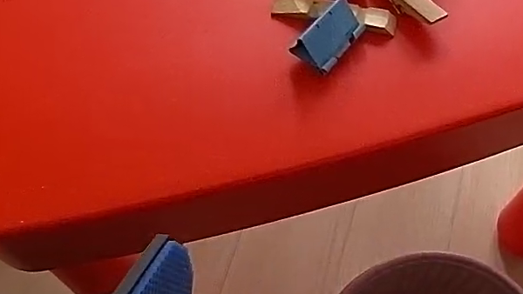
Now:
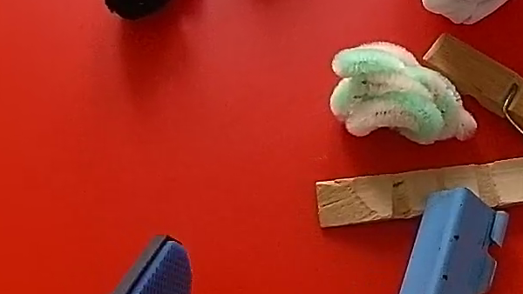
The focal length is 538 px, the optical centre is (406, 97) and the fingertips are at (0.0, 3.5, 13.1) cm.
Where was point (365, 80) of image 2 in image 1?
out of view
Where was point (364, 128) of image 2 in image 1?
out of view
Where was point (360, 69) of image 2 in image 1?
out of view
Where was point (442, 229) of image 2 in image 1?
[326, 11]
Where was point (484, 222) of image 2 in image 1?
[350, 25]
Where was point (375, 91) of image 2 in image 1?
out of view
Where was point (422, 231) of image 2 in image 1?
[317, 16]
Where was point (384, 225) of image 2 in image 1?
[302, 20]
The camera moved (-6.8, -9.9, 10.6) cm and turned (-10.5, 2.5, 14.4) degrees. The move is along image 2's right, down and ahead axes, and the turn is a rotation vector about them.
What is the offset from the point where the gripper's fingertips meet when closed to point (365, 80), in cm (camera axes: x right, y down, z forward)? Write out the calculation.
Match in image 1: out of view, so can't triangulate
Depth by eye ≈ 13.1 cm
Right of the camera = (x − centre x) × depth ÷ focal length = (365 − 406) × 13.1 ÷ 538 = -1.0 cm
Down from the camera = (y − centre y) × depth ÷ focal length = (80 − 97) × 13.1 ÷ 538 = -0.4 cm
From the fingertips = (right, down, depth) − fingertips = (-1.0, -0.4, 13.1) − (0.0, 3.5, 13.1) = (-1.0, -3.9, 0.0) cm
If I closed now, would that point be between the fingertips? no
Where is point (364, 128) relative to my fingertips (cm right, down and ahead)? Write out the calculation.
Match in image 1: out of view, so can't triangulate
Depth by eye ≈ 13.1 cm
Right of the camera = (x − centre x) × depth ÷ focal length = (364 − 406) × 13.1 ÷ 538 = -1.0 cm
Down from the camera = (y − centre y) × depth ÷ focal length = (128 − 97) × 13.1 ÷ 538 = 0.8 cm
From the fingertips = (right, down, depth) − fingertips = (-1.0, 0.8, 13.1) − (0.0, 3.5, 13.1) = (-1.0, -2.7, 0.0) cm
If I closed now, would that point be between the fingertips? no
